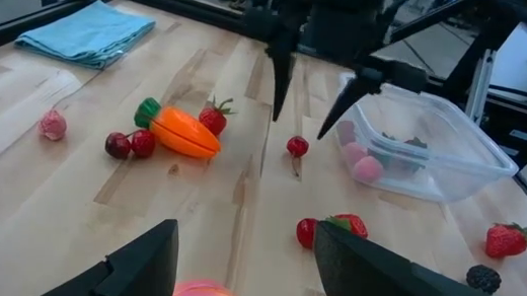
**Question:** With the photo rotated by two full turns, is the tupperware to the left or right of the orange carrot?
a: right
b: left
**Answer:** a

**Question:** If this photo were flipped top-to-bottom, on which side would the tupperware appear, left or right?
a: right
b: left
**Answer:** a

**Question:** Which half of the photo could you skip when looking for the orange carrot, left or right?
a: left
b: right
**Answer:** b

